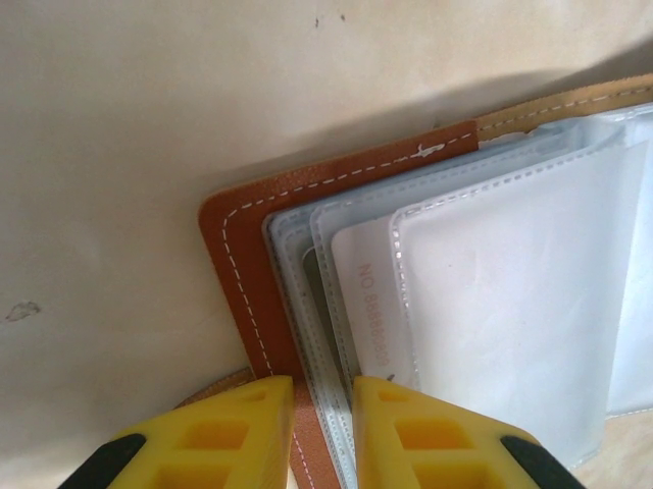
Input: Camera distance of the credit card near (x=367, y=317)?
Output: 3.2 in
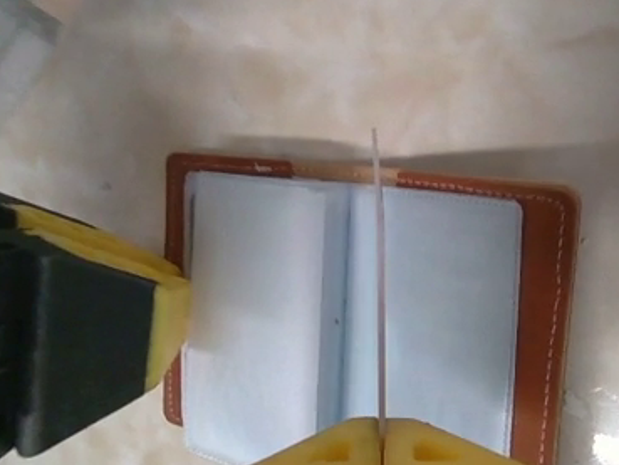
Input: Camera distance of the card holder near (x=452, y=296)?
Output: 7.4 in
